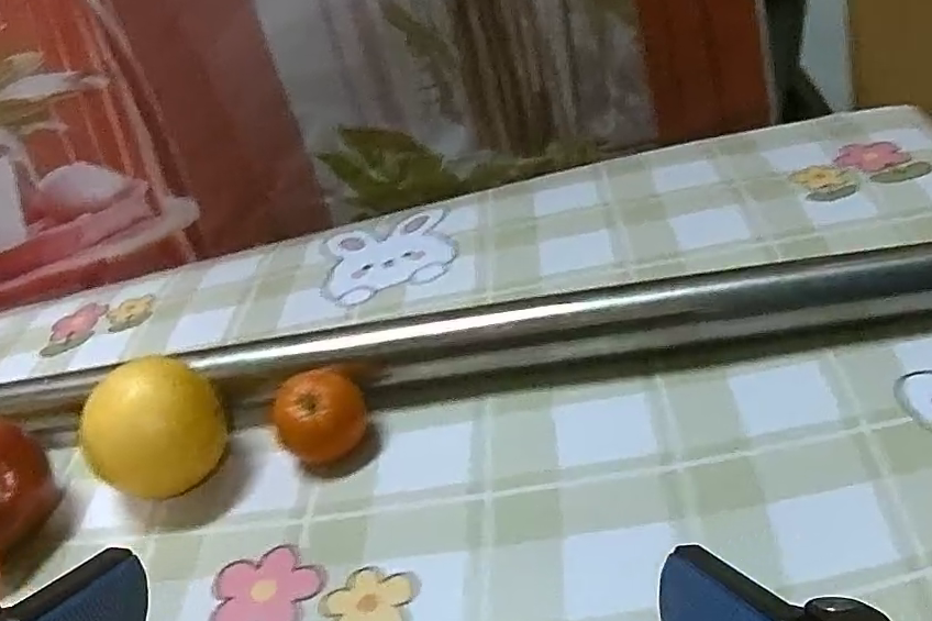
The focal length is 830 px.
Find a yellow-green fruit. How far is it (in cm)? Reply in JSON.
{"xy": [152, 419], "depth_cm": 30.2}
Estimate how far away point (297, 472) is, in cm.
31.4
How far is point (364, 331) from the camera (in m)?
0.33
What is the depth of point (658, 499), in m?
0.25
